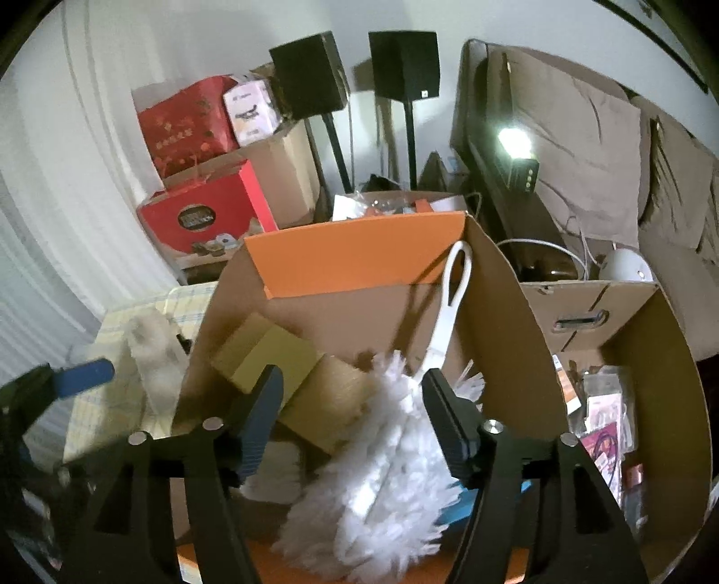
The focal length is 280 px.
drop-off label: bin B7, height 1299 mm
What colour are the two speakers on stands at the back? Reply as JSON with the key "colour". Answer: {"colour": "black"}
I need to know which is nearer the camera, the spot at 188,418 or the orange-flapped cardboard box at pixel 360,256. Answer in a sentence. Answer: Comparing the spot at 188,418 with the orange-flapped cardboard box at pixel 360,256, the nearer to the camera is the spot at 188,418.
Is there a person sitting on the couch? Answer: No, nobody's there.
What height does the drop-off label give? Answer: The label gives a height of 1299 mm.
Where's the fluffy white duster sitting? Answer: It's inside the big open cardboard box in front of the gripper.
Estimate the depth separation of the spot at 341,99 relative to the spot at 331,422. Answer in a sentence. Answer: Subtracting the depth of the spot at 331,422 from that of the spot at 341,99 gives 0.386 m.
